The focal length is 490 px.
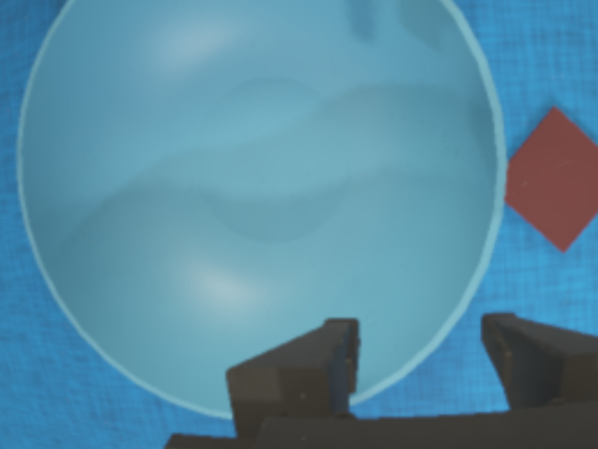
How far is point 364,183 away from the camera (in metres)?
0.22

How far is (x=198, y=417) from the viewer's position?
27.7 cm

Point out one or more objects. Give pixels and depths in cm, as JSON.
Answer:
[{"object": "bowl", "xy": [261, 150], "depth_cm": 23.2}, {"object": "tile", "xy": [560, 180], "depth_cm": 20.0}]

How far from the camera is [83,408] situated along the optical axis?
30.1 cm

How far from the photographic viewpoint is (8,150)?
0.905 feet

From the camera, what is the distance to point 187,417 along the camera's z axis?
0.28m

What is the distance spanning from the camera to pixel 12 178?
279mm

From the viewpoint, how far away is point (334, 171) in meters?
0.23

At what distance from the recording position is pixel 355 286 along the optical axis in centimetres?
21.7
